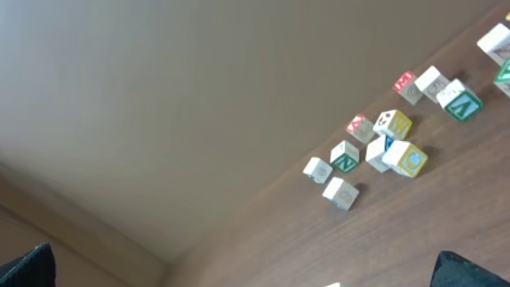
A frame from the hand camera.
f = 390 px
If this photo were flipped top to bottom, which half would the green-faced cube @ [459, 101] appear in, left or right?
right
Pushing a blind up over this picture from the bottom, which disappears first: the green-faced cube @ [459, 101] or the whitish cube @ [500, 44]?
the green-faced cube
